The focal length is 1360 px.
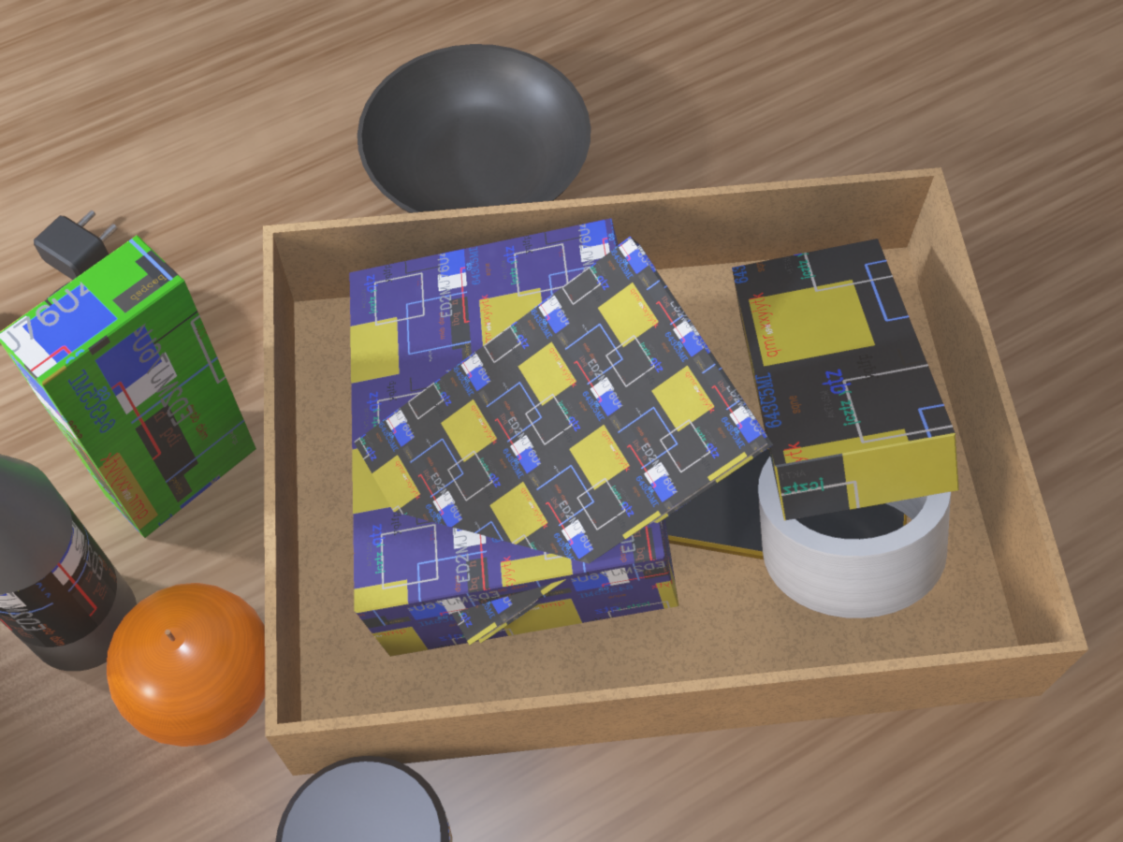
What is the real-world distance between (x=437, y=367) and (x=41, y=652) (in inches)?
10.06

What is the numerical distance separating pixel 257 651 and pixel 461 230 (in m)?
0.273

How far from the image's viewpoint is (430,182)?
0.891 meters

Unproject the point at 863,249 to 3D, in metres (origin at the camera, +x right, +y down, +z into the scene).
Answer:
(0.178, -0.101, 0.804)

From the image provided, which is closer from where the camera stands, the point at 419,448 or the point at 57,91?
the point at 419,448

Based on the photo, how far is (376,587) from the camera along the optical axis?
0.675m

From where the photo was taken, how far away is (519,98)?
2.998 feet

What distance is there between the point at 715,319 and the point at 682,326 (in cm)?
19.3

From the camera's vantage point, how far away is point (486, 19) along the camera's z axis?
966mm

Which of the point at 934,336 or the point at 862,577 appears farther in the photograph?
the point at 934,336

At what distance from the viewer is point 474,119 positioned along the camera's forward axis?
916mm

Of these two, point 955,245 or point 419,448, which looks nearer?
point 419,448

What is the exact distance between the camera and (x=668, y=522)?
2.517 ft

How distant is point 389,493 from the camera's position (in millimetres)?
699

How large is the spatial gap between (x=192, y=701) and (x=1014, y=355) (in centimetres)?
51.9

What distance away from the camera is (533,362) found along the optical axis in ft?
2.224

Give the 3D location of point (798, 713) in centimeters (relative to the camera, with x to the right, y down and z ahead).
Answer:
(12.4, 15.3, 71.0)
